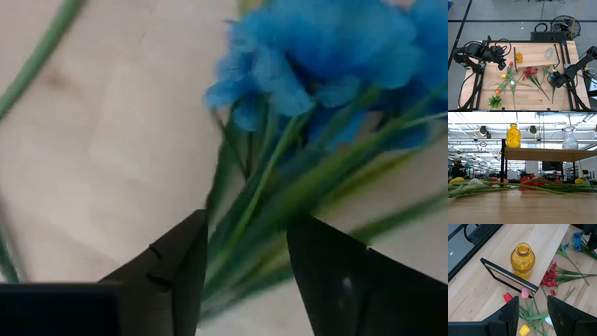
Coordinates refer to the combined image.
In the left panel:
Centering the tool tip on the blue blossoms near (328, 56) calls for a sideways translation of 0.8 inches to the right.
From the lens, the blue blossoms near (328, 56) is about 3.2 inches away.
